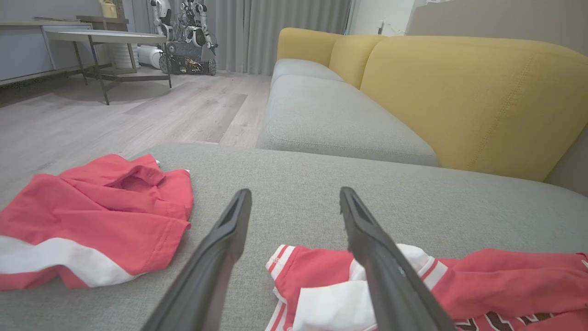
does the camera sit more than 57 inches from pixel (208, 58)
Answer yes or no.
Yes.

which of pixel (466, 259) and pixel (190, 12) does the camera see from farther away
Pixel (190, 12) is further.

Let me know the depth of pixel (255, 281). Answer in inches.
It's about 8.5 inches away.

